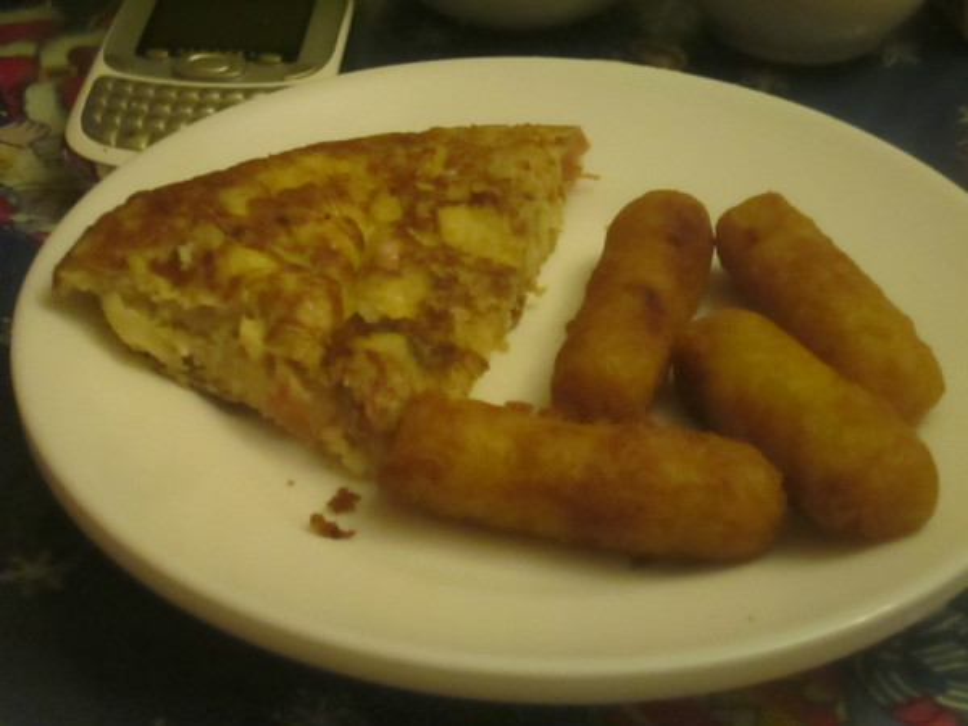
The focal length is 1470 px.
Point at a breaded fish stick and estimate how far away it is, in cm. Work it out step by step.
Pixel: (584, 481)
Endpoints: (391, 449), (784, 510)
Size in the image = √((784 - 391)² + (510 - 449)²) = 398 px
Actual size ≈ 6.9 cm
Depth = focal length · actual size / size in the image = 1470 · 6.9 / 398 = 25.5 cm
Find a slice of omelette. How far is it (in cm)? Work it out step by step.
Pixel: (334, 271)
Endpoints: (58, 291), (562, 218)
Size in the image = √((562 - 58)² + (291 - 218)²) = 509 px
Actual size ≈ 10.0 cm
Depth = focal length · actual size / size in the image = 1470 · 10.0 / 509 = 28.9 cm
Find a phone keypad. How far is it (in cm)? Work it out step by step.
Pixel: (150, 108)
Endpoints: (81, 118), (273, 89)
Size in the image = √((273 - 81)² + (118 - 89)²) = 194 px
Actual size ≈ 4.7 cm
Depth = focal length · actual size / size in the image = 1470 · 4.7 / 194 = 35.6 cm
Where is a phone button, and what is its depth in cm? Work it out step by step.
Pixel: (210, 66)
Endpoints: (173, 66), (244, 65)
Size in the image = √((244 - 173)² + (66 - 65)²) = 71 px
Actual size ≈ 1.8 cm
Depth = focal length · actual size / size in the image = 1470 · 1.8 / 71 = 37.3 cm
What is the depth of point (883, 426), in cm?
25.3
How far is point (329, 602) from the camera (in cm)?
24.4
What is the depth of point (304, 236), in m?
0.293
